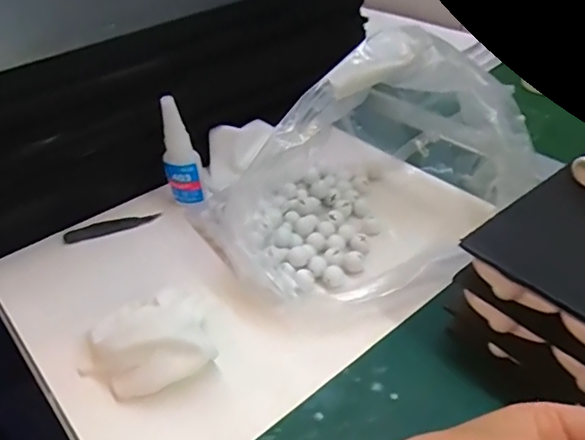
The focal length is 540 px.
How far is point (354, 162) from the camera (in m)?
0.367
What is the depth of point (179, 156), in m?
0.477
